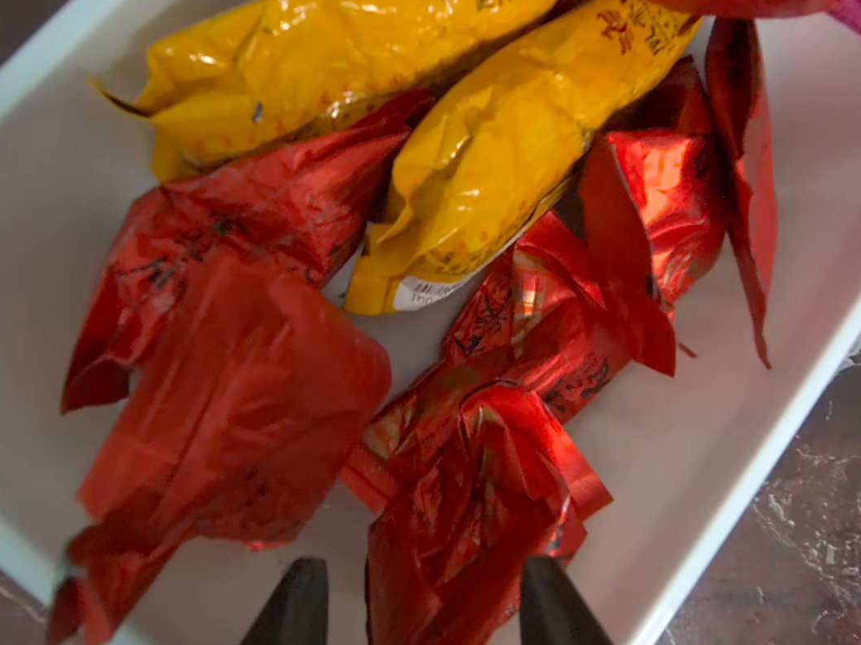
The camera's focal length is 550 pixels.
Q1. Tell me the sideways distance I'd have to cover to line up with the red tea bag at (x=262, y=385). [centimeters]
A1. The sideways correction needed to align the end effector with the red tea bag at (x=262, y=385) is 2.5 centimetres to the left.

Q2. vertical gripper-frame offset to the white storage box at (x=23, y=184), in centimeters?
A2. Seen from the wrist camera, the white storage box sits off the gripper axis vertically, at 5.4 centimetres up.

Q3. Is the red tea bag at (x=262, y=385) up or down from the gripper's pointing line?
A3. In gripper coordinates, the vertical direction toward the red tea bag at (x=262, y=385) is up.

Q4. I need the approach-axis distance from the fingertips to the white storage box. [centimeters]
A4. The forward offset of the white storage box from the gripper's fingertips along the gripper's axis is 3.8 centimetres.

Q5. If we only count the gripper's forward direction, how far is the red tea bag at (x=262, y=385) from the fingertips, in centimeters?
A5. Projected onto the approach axis, the distance from the fingertips to the red tea bag at (x=262, y=385) comes to 0.8 centimetres.

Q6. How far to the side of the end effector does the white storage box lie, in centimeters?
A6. Measured sideways from the fingers, the position of the white storage box is 7.6 centimetres to the left.

